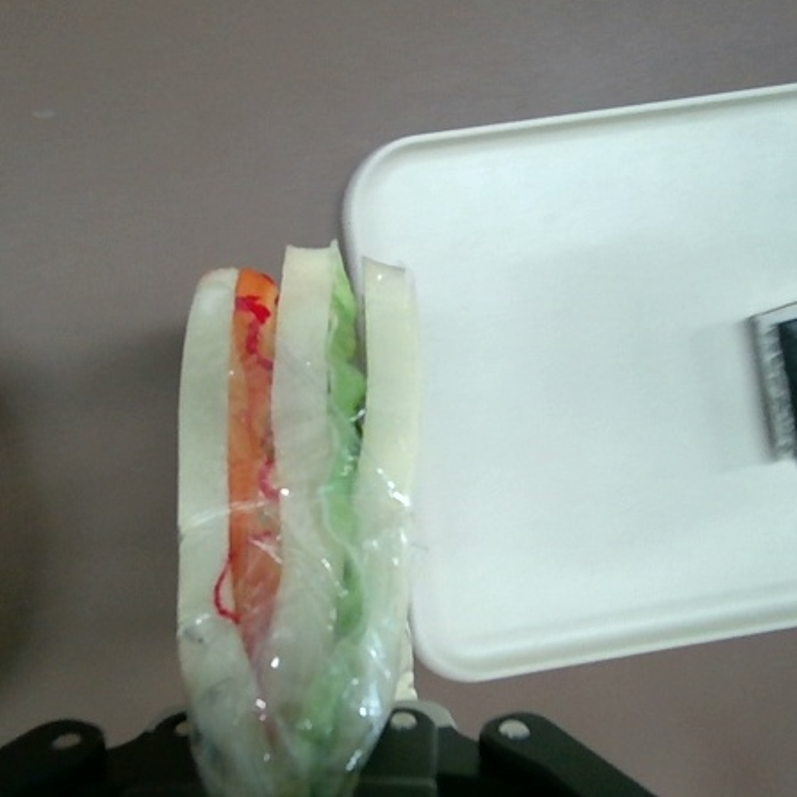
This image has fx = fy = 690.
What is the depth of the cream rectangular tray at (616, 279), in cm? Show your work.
Physical size ~ 27.3 cm
Edges: (651, 106), (725, 636)
Size in the image = sqrt((725 - 651)**2 + (636 - 106)**2) = 535 px
Depth = focal length * physical size / size in the image = 690 * 27.3 / 535 = 35.2 cm
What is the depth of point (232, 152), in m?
0.306
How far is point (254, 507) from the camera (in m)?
0.129
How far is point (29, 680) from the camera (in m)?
0.349
